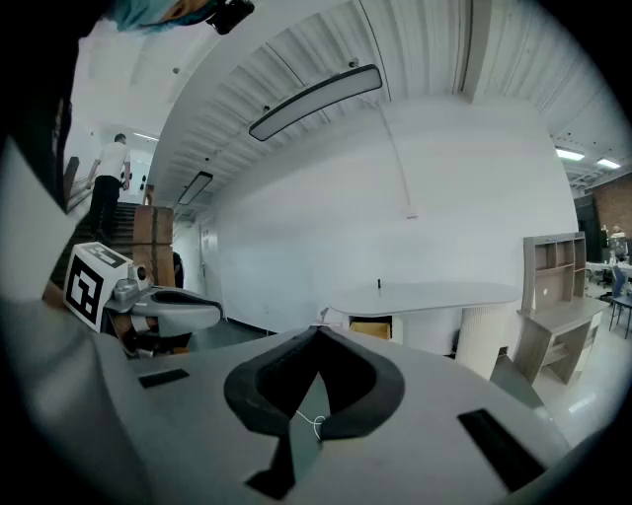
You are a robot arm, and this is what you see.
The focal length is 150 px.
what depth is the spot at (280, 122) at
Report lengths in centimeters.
103.6 centimeters

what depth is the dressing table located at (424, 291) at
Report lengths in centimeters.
82.2 centimeters

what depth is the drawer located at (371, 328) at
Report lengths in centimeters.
79.6 centimeters

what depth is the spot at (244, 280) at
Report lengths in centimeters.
212.8 centimeters

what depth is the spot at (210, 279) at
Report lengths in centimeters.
280.0 centimeters

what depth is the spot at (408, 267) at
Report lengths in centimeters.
109.2 centimeters

